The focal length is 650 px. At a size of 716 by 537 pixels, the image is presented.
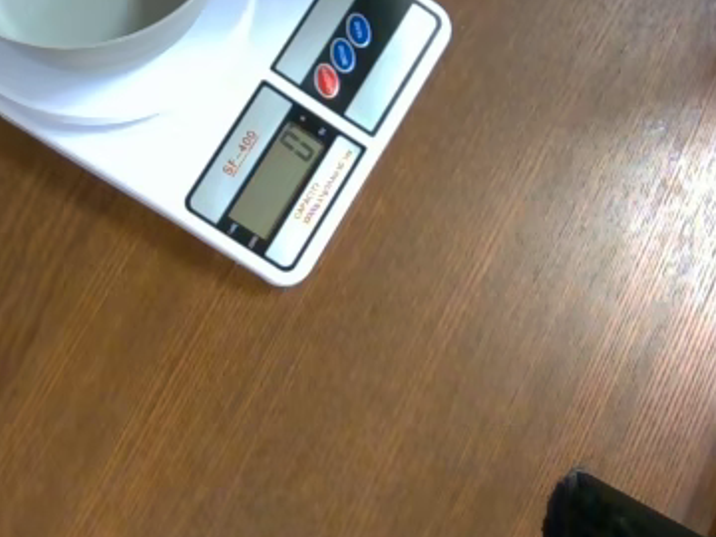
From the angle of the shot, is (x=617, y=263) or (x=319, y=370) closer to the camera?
(x=319, y=370)

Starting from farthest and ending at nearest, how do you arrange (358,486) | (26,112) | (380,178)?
1. (380,178)
2. (358,486)
3. (26,112)

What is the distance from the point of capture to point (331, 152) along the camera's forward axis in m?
0.29

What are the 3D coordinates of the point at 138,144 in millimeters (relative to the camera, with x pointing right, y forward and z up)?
(-95, 269, 54)

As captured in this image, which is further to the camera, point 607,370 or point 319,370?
point 607,370

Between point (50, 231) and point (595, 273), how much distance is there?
0.26 meters

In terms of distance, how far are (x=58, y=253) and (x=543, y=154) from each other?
0.772ft

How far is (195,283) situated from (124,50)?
108 mm

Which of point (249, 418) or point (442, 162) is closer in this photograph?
point (249, 418)

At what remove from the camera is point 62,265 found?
0.913 ft

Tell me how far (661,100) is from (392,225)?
0.495ft

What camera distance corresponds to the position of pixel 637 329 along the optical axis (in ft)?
1.07

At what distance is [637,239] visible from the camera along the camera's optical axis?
0.33 metres

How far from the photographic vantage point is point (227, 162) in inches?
10.94

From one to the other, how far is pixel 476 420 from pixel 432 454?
25 millimetres

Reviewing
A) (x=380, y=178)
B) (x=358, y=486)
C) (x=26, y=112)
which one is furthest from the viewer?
(x=380, y=178)

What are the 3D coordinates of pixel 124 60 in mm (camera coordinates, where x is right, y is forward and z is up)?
(-89, 236, 80)

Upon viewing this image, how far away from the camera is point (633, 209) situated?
0.33 metres

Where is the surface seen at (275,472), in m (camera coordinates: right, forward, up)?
(-0.037, 0.283, -0.090)

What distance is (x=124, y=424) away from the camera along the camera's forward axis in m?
0.27

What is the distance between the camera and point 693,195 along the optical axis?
1.118ft

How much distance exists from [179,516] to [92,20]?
215 millimetres

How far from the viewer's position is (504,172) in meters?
0.32
